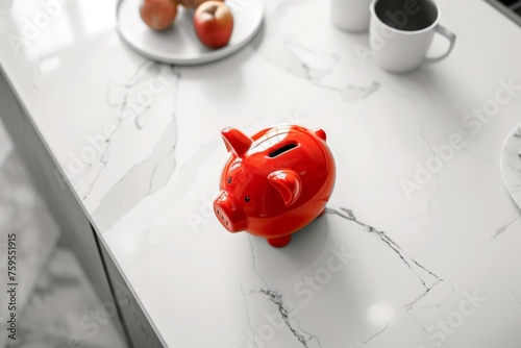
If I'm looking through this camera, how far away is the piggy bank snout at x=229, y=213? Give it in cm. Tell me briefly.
About 106.3 cm.
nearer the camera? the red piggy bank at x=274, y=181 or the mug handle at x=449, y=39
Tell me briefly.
The red piggy bank, it seems.
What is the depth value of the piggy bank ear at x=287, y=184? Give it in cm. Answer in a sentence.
I'd estimate 103.1 cm.
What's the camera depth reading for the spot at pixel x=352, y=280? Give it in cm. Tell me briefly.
Maybe 111.4 cm.
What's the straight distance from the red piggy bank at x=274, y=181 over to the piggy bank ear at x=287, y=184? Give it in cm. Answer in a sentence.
The distance is about 1.4 cm.
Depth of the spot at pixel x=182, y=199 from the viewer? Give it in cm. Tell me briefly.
Estimated at 118.7 cm.
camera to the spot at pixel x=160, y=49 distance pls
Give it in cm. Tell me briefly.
About 132.7 cm.
